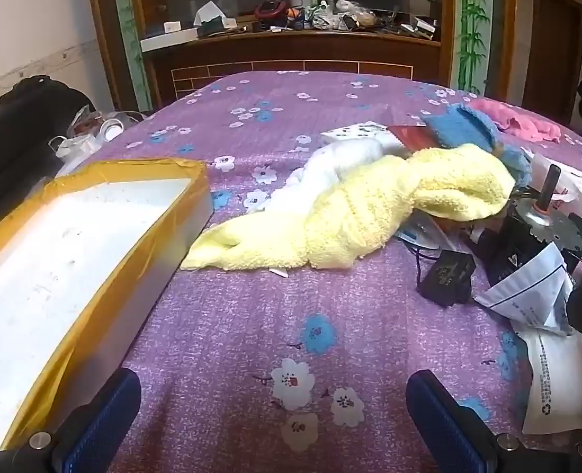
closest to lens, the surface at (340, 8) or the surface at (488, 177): The surface at (488, 177).
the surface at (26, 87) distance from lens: 92.4 centimetres.
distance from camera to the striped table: Striped table not visible.
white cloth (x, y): (342, 160)
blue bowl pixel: No blue bowl visible.
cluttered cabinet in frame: Yes.
